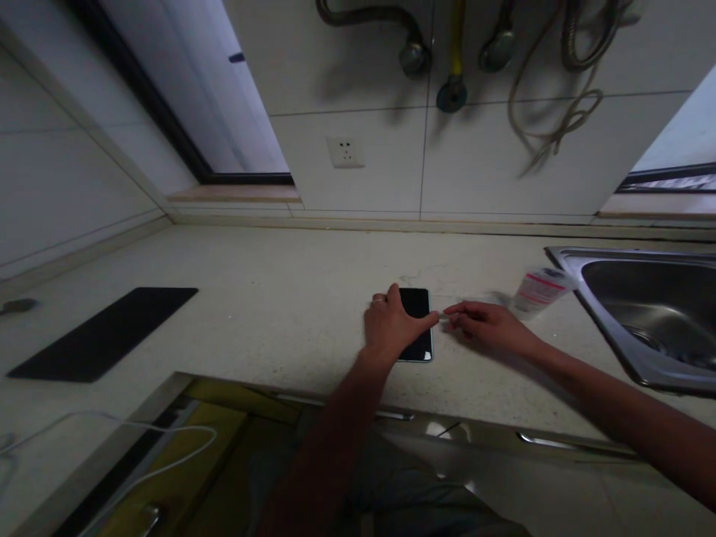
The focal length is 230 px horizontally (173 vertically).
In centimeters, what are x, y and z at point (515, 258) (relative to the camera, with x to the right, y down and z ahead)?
(39.1, -3.2, 53.0)

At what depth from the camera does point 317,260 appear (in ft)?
2.076

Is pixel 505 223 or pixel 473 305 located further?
pixel 505 223

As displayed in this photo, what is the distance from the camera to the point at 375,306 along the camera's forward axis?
1.280 feet

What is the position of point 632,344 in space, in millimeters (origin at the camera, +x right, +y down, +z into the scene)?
(440, 163, 320)

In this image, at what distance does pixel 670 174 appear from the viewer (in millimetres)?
423

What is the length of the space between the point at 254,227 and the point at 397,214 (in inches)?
20.98

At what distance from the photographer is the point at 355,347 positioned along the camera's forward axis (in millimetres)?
390

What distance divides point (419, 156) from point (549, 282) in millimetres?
469

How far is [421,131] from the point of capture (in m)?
0.501

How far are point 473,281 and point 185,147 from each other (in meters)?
1.138

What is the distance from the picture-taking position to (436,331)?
389mm

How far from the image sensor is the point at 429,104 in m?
0.459

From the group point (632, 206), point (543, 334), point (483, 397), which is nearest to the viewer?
point (483, 397)

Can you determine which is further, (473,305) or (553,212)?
(553,212)

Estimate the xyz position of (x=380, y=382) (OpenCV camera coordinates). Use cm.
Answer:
(3.3, 20.4, 30.9)

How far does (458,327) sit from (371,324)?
0.447 feet

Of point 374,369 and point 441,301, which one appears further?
point 441,301

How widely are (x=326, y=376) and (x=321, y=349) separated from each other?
0.186ft

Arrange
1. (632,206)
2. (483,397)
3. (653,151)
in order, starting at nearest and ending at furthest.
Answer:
(483,397) < (653,151) < (632,206)

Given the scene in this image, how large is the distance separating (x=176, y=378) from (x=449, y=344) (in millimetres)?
446

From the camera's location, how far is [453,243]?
0.633 meters

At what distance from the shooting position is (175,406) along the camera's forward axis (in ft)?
1.387
